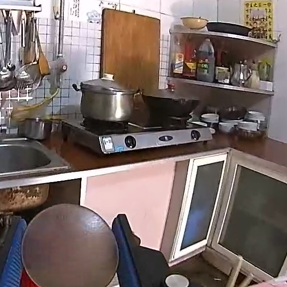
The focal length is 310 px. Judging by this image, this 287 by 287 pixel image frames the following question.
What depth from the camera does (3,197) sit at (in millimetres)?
971

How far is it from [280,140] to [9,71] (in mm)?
1755

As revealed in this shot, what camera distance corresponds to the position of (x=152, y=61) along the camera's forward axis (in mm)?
1892

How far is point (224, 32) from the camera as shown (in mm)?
1847

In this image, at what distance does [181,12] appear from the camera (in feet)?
6.600

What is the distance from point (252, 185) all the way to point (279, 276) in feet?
1.693

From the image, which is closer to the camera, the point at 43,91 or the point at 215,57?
the point at 43,91

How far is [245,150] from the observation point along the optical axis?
5.374ft

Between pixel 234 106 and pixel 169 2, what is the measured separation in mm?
866

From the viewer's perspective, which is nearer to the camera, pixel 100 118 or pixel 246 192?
pixel 100 118

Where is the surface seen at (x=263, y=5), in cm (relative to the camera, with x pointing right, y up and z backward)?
(92.3, 97.0, -193.7)

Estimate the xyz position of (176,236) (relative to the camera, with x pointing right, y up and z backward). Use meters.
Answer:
(0.189, -0.484, -1.574)

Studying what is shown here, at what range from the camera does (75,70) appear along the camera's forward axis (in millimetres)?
1575

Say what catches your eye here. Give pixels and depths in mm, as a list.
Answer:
- pot [108,102]: 1303 mm
- green spoon [69,251]: 98 mm

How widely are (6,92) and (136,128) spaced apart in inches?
24.95

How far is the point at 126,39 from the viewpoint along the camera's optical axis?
1.731 metres

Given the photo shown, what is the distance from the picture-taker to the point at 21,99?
138.4 centimetres

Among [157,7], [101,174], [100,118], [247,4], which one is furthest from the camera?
[247,4]
